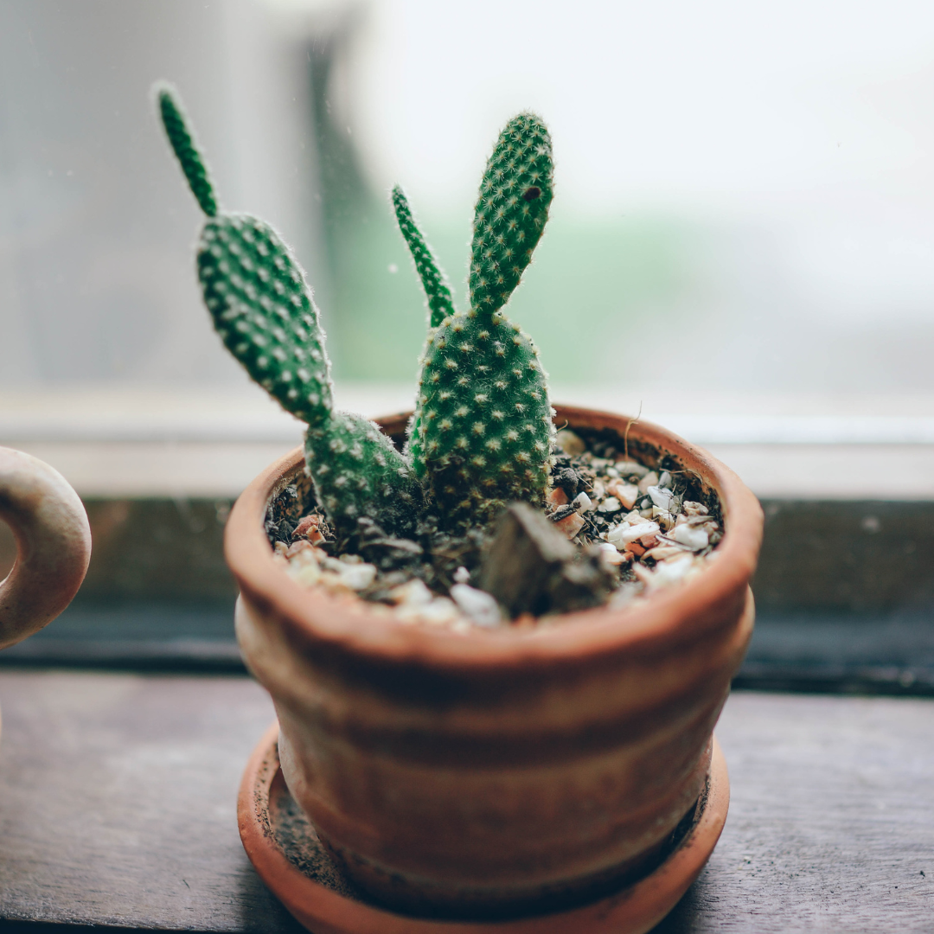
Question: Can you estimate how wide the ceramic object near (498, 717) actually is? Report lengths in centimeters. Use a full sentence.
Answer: The breadth of the ceramic object near (498, 717) is about 9.8cm.

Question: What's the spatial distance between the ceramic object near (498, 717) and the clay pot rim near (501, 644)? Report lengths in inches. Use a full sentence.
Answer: A straight line from the ceramic object near (498, 717) to the clay pot rim near (501, 644) would be 0.5in long.

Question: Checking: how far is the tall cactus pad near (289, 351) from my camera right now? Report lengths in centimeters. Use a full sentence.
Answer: Measured from the camera, the tall cactus pad near (289, 351) is 17.7cm away.

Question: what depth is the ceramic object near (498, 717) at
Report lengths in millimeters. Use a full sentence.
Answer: The camera sees the ceramic object near (498, 717) at a depth of 147mm.

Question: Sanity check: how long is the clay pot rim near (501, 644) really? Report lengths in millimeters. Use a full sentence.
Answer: The physical length of the clay pot rim near (501, 644) comes to roughly 96mm.

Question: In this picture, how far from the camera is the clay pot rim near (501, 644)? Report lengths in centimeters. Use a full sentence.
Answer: From the lens, the clay pot rim near (501, 644) is about 14.4cm away.

